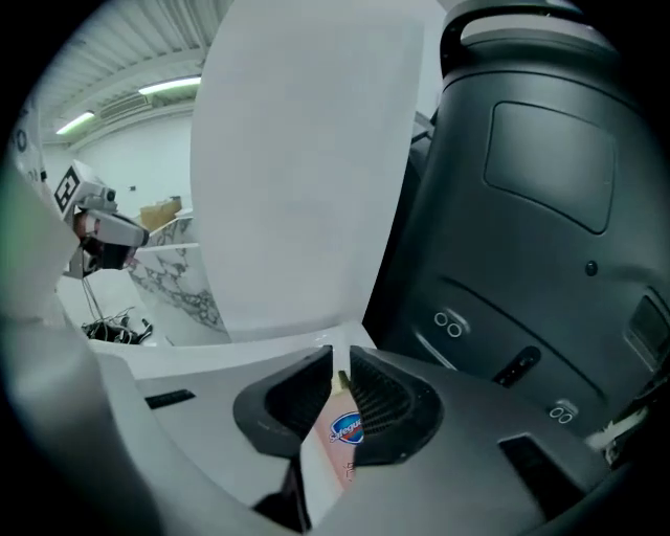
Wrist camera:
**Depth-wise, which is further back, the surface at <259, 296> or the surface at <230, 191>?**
surface at <259, 296>

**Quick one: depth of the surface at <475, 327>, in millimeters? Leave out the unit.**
169

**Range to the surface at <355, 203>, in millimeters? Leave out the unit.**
180

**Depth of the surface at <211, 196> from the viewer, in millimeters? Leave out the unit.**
120

